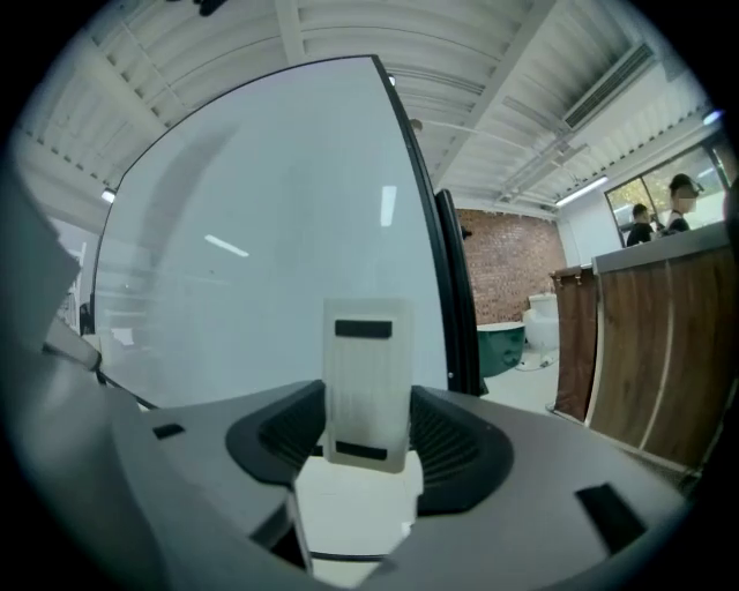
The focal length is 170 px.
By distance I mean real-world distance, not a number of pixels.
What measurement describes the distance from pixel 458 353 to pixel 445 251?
0.412 feet

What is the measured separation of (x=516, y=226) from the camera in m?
2.683

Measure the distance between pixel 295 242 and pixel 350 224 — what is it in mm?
74

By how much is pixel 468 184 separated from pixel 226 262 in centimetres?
362.0

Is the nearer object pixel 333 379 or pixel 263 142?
pixel 333 379

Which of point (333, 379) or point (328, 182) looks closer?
point (333, 379)

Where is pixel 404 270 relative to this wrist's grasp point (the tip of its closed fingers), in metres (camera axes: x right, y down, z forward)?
(0.052, -0.078, 0.095)

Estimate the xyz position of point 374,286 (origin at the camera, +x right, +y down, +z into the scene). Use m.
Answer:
(0.010, -0.006, 0.201)

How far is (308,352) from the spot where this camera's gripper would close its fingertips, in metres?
0.112

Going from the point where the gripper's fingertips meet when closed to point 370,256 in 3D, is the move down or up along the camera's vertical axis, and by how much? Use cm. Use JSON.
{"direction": "up", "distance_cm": 9.5}

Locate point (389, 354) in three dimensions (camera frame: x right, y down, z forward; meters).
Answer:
(0.013, 0.035, 0.092)

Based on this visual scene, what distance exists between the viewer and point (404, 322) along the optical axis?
3.66 inches

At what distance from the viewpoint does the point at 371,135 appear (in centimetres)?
21.9

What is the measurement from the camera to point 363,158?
0.215 m

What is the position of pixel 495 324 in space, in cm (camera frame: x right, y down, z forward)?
(195.7, 49.6, 225.2)

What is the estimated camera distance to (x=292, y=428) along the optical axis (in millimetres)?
69

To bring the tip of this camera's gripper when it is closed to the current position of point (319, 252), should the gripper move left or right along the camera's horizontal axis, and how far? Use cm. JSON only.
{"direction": "left", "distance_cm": 5.0}

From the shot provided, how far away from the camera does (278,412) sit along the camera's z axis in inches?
2.40

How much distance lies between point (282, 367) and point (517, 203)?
4.469 m

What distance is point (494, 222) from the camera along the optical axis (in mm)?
2650

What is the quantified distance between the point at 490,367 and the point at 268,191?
241.7 centimetres

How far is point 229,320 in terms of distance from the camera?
0.203 metres

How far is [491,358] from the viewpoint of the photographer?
5.616 feet

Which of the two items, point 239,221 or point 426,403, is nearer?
point 426,403

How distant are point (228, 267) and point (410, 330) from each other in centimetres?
25.6
